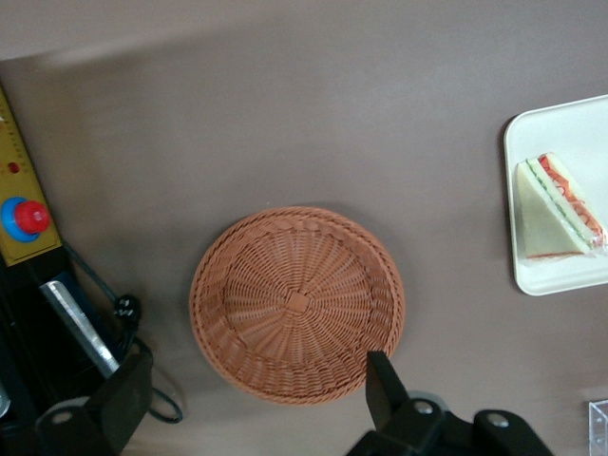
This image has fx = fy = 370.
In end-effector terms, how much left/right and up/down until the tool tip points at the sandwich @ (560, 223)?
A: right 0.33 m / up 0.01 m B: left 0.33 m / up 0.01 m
A

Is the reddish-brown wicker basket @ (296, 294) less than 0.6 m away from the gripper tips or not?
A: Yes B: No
A

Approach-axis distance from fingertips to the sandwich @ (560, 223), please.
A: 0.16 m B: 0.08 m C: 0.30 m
C

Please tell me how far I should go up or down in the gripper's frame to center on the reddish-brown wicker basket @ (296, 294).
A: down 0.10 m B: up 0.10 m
A

